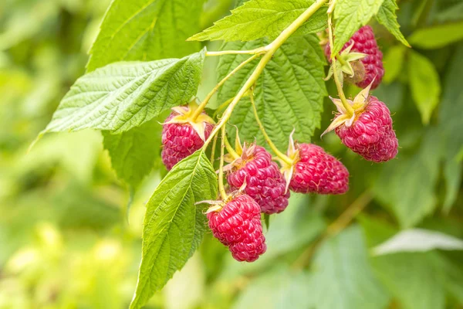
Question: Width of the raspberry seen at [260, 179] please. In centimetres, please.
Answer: 1.7cm

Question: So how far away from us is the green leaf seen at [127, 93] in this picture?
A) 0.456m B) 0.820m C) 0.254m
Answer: C)

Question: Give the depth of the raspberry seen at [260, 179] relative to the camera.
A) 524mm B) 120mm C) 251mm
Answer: C)

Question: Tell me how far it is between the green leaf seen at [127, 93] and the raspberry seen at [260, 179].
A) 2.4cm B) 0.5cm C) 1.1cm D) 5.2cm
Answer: D)

